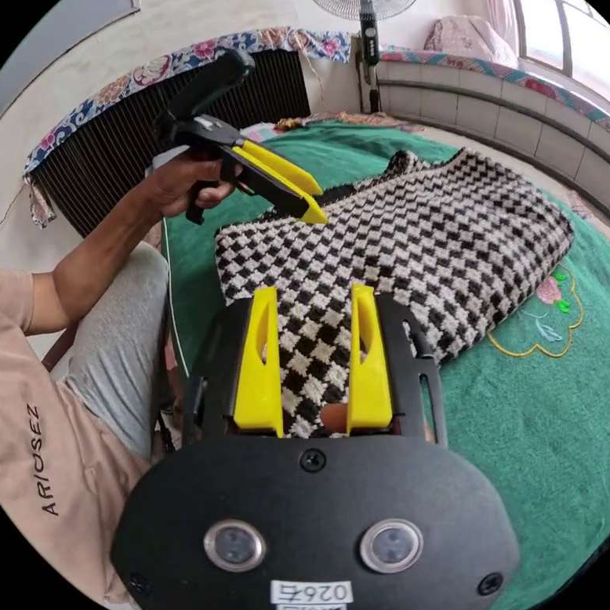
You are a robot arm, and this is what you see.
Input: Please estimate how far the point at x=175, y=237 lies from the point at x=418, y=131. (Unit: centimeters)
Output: 99.5 cm
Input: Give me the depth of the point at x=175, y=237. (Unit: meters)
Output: 0.490 m
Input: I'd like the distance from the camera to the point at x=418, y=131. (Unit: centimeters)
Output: 67.8 cm
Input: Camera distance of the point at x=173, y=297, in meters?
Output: 0.368 m
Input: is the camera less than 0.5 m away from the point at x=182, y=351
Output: yes
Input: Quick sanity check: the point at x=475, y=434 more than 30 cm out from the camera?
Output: no
